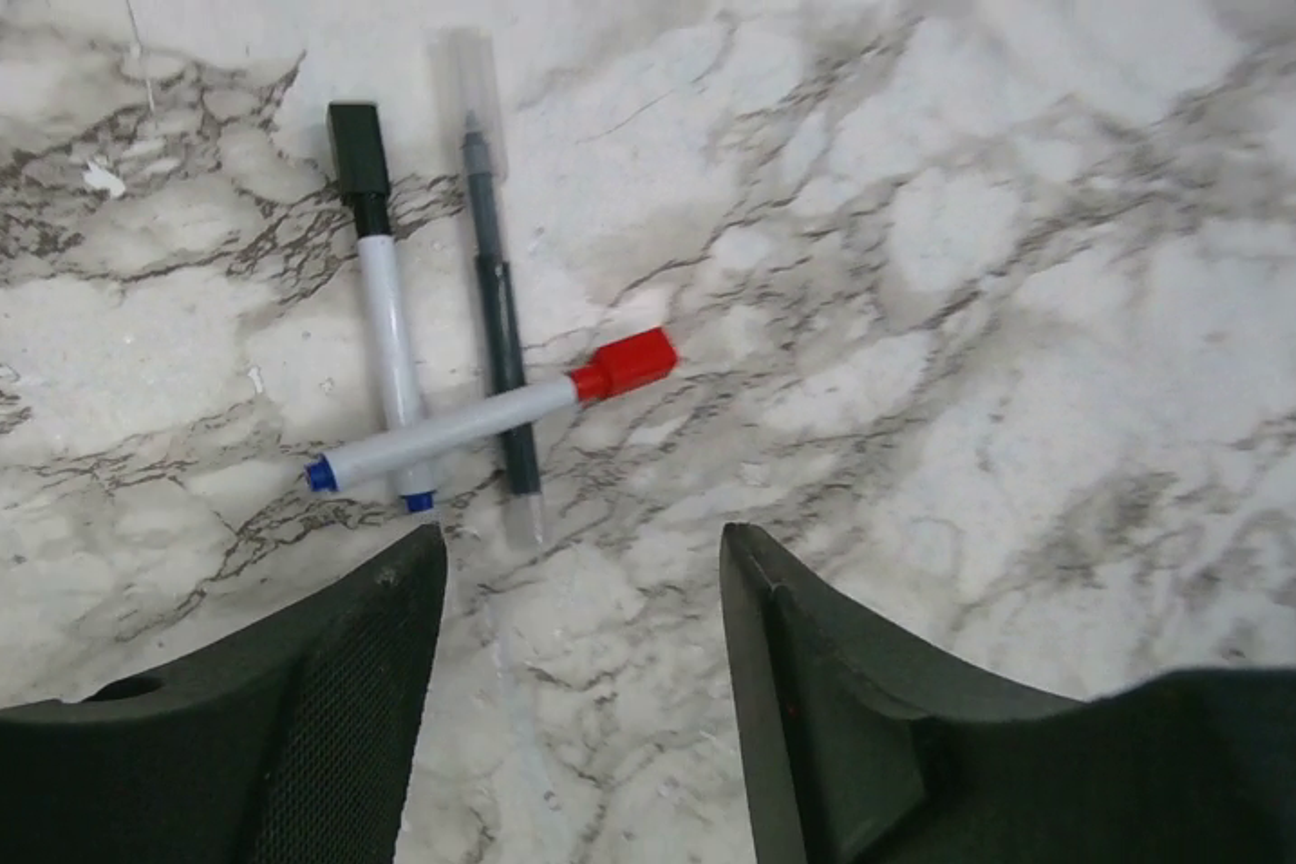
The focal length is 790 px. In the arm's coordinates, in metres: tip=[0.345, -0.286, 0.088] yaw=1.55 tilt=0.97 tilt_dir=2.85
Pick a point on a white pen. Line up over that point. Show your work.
White pen: at (385, 326)
Where the gripper would land: (491, 521)
Gap right in the image ≈ -0.030 m
Gap up in the image ≈ 0.050 m
Image right, in the arm's axes = (cos(yaw), sin(yaw)) = (cos(1.55), sin(1.55)) = (0.021, 1.000)
Image up, in the arm's axes = (-sin(yaw), cos(yaw)) = (-1.000, 0.021)
Move = gap right * image right + gap up * image up = -0.030 * (0.021, 1.000) + 0.050 * (-1.000, 0.021) = (-0.051, -0.029) m
New position = tip + move = (0.345, -0.286) + (-0.051, -0.029) = (0.294, -0.315) m
Distance to move = sqrt((-0.051)^2 + (-0.029)^2) = 0.059 m
Lined up before moving (within 0.02 m)? 0.059 >= 0.02, so no
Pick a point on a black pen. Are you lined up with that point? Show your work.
Black pen: at (501, 346)
Where the gripper would land: (491, 521)
Gap right in the image ≈ 0.001 m
Gap up in the image ≈ 0.047 m
Image right, in the arm's axes = (cos(yaw), sin(yaw)) = (cos(1.55), sin(1.55)) = (0.021, 1.000)
Image up, in the arm's axes = (-sin(yaw), cos(yaw)) = (-1.000, 0.021)
Move = gap right * image right + gap up * image up = 0.001 * (0.021, 1.000) + 0.047 * (-1.000, 0.021) = (-0.047, 0.002) m
New position = tip + move = (0.345, -0.286) + (-0.047, 0.002) = (0.298, -0.284) m
Distance to move = sqrt((-0.047)^2 + 0.002^2) = 0.047 m
Lined up (within 0.02 m)? 0.047 >= 0.02, so no
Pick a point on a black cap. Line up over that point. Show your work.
Black cap: at (358, 147)
Where the gripper would land: (491, 521)
Gap right in the image ≈ -0.038 m
Gap up in the image ≈ 0.094 m
Image right, in the arm's axes = (cos(yaw), sin(yaw)) = (cos(1.55), sin(1.55)) = (0.021, 1.000)
Image up, in the arm's axes = (-sin(yaw), cos(yaw)) = (-1.000, 0.021)
Move = gap right * image right + gap up * image up = -0.038 * (0.021, 1.000) + 0.094 * (-1.000, 0.021) = (-0.095, -0.036) m
New position = tip + move = (0.345, -0.286) + (-0.095, -0.036) = (0.250, -0.322) m
Distance to move = sqrt((-0.095)^2 + (-0.036)^2) = 0.102 m
Lined up before moving (within 0.02 m)? 0.102 >= 0.02, so no
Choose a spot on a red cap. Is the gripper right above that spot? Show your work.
Red cap: at (629, 362)
Where the gripper would land: (491, 521)
Gap right in the image ≈ 0.035 m
Gap up in the image ≈ 0.044 m
Image right, in the arm's axes = (cos(yaw), sin(yaw)) = (cos(1.55), sin(1.55)) = (0.021, 1.000)
Image up, in the arm's axes = (-sin(yaw), cos(yaw)) = (-1.000, 0.021)
Move = gap right * image right + gap up * image up = 0.035 * (0.021, 1.000) + 0.044 * (-1.000, 0.021) = (-0.043, 0.036) m
New position = tip + move = (0.345, -0.286) + (-0.043, 0.036) = (0.302, -0.250) m
Distance to move = sqrt((-0.043)^2 + 0.036^2) = 0.056 m
Lined up (within 0.02 m)? 0.056 >= 0.02, so no
